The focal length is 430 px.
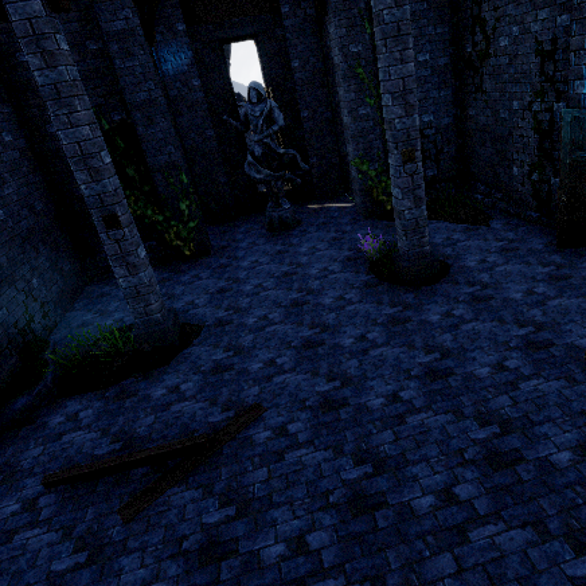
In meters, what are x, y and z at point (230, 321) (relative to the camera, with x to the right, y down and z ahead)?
(-1.16, 0.52, 8.38)

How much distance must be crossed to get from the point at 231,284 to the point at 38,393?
417 cm

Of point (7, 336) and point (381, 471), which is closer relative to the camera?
point (381, 471)

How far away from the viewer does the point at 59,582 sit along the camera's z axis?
448 centimetres

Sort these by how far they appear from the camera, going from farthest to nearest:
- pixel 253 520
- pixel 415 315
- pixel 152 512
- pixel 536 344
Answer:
pixel 415 315 → pixel 536 344 → pixel 152 512 → pixel 253 520

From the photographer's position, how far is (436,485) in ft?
14.3

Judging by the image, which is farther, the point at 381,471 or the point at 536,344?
the point at 536,344

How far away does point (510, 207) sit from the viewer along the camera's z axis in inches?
400

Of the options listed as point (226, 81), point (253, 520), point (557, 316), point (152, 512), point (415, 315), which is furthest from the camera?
point (226, 81)

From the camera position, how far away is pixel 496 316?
21.8 ft

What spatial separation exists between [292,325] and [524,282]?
13.8ft

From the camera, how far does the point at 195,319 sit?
346 inches

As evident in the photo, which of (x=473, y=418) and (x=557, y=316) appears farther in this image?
(x=557, y=316)

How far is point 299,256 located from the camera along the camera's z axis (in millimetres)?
10661

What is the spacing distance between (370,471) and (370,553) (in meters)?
0.86

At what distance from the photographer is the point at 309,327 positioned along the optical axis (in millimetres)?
7584

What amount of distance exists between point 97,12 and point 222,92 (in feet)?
14.4

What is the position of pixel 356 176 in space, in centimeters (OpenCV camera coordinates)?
(180, -327, 1171)

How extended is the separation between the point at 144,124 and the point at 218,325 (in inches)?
220

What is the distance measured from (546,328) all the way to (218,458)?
489 cm

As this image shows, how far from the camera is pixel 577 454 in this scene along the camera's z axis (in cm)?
427

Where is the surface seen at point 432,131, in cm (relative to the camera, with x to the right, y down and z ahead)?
(395, -460, 1163)

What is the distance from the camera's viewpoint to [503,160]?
1011 centimetres
